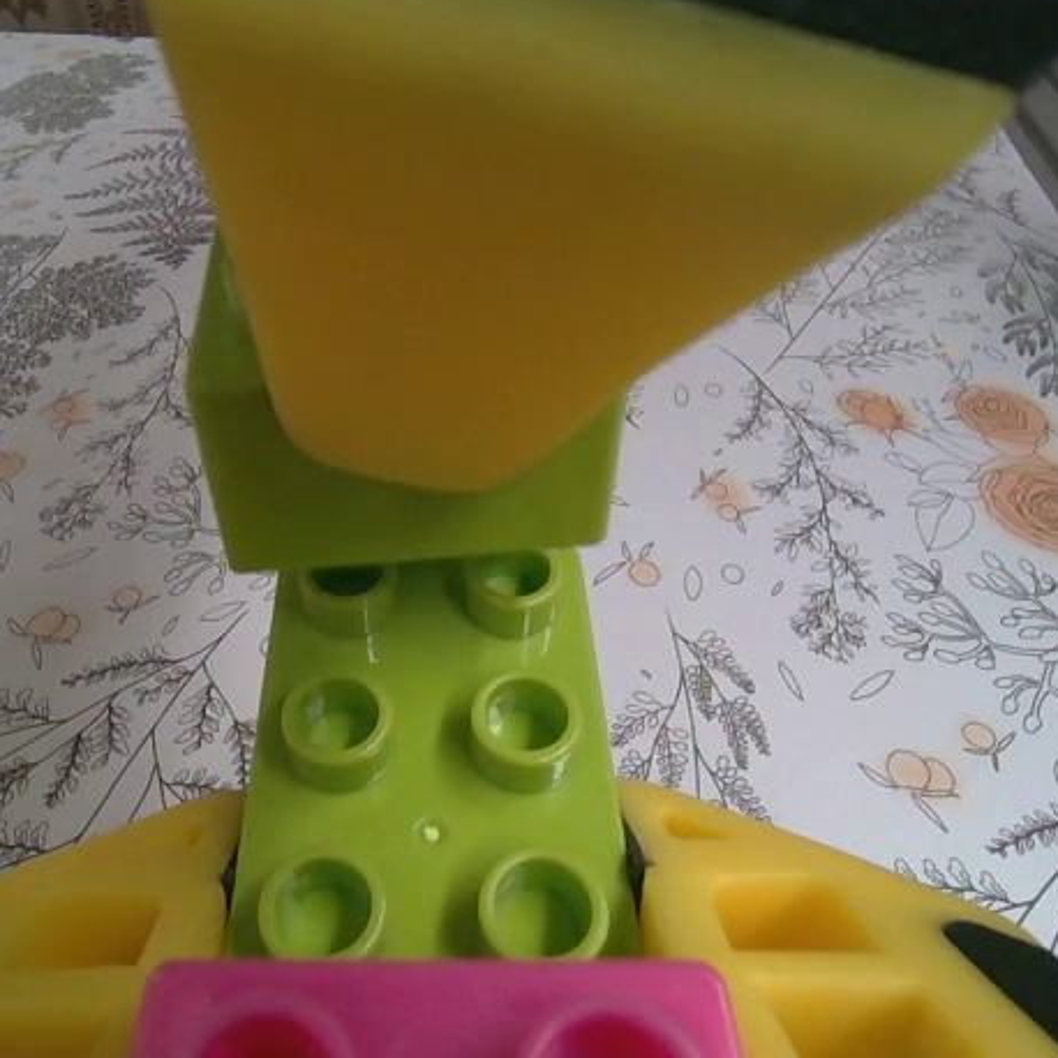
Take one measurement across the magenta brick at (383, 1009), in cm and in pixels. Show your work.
Actual size ≈ 3.5 cm
Opposite edges: (142, 1009), (731, 1009)
Apparent size = 731 − 142 = 589 px
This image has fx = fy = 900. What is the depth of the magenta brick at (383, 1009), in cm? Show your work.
Distance from the camera = focal length × actual size ÷ apparent size = 900 × 3.5 ÷ 589 = 5.3 cm
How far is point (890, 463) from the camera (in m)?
0.261
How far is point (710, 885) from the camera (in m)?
0.069
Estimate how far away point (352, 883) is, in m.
0.068
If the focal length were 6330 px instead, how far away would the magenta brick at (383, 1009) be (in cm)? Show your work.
Distance from the camera = focal length × actual size ÷ apparent size = 6330 × 3.5 ÷ 589 = 37.6 cm
